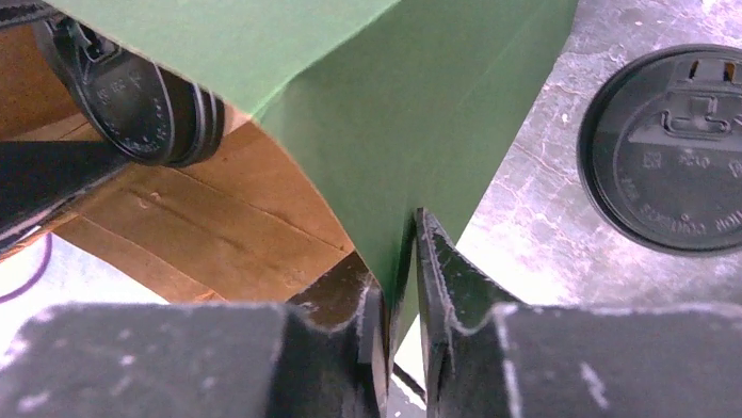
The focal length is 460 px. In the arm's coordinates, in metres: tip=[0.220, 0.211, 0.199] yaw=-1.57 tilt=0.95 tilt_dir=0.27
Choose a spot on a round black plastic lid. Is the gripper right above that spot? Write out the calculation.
Round black plastic lid: at (703, 139)
Spot straight below the gripper: (503, 195)
Offset right in the picture ≈ 0.099 m
Offset up in the picture ≈ 0.029 m
Picture right, in the arm's axes = (cos(yaw), sin(yaw)) = (cos(-1.57), sin(-1.57)) = (0.001, -1.000)
Picture up, in the arm's axes = (-sin(yaw), cos(yaw)) = (1.000, 0.001)
Move = offset right × picture right + offset up × picture up = 0.099 × (0.001, -1.000) + 0.029 × (1.000, 0.001) = (0.029, -0.099) m
Goal = tip + move = (0.220, 0.211) + (0.029, -0.099) = (0.249, 0.112) m
Distance to move = √(0.029² + (-0.099)²) = 0.103 m
Lined up (within 0.02 m)? 0.103 ≥ 0.02, so no
